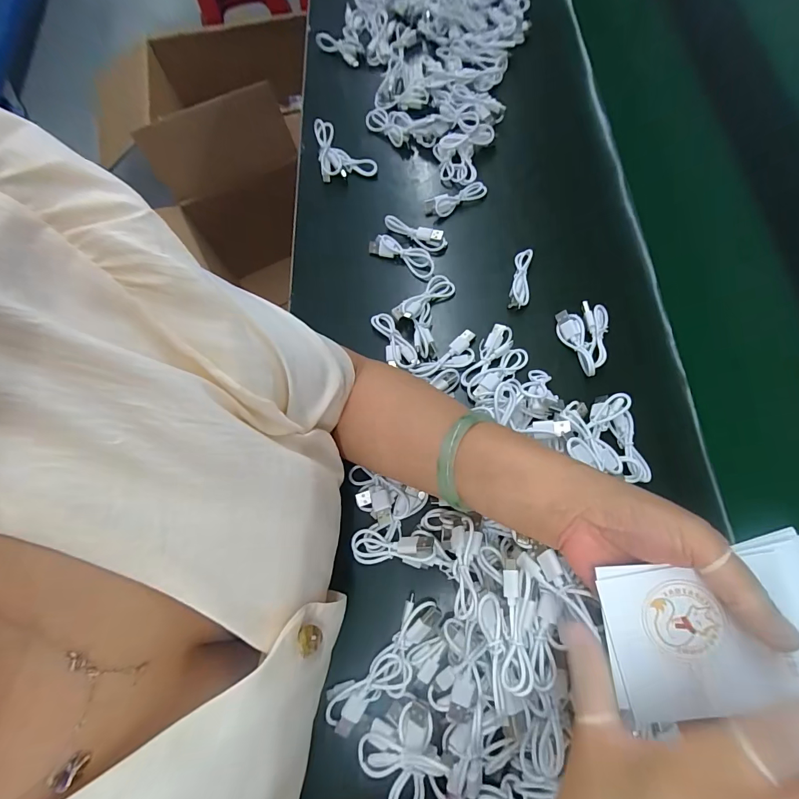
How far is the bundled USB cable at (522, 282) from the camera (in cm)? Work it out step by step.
Endpoints: (523, 250), (518, 309)
True span ≈ 6.3 cm
Span in the image = √((523 - 518)² + (309 - 250)²) = 59 px
Focal length ≈ 400 px
Distance from the camera = focal length · true span / span in the image = 400 · 6.3 / 59 = 42.7 cm
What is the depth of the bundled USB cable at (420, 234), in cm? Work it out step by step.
Endpoints: (385, 226), (447, 244)
True span ≈ 7.2 cm
Span in the image = √((447 - 385)² + (244 - 226)²) = 65 px
Distance from the camera = focal length · true span / span in the image = 400 · 7.2 / 65 = 44.3 cm
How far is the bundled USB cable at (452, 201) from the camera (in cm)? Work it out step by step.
Endpoints: (428, 213), (484, 184)
True span ≈ 7.3 cm
Span in the image = √((484 - 428)² + (213 - 184)²) = 63 px
Distance from the camera = focal length · true span / span in the image = 400 · 7.3 / 63 = 46.3 cm
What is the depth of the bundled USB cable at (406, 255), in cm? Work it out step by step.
Endpoints: (371, 241), (434, 273)
True span ≈ 7.7 cm
Span in the image = √((434 - 371)² + (273 - 241)²) = 71 px
Distance from the camera = focal length · true span / span in the image = 400 · 7.7 / 71 = 43.4 cm
